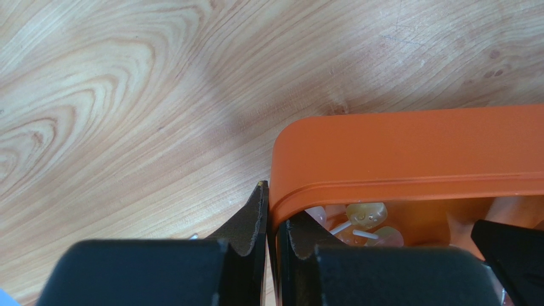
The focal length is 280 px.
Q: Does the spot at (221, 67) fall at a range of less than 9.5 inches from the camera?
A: Yes
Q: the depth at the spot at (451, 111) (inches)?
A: 4.8
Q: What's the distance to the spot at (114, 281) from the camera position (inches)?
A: 1.2
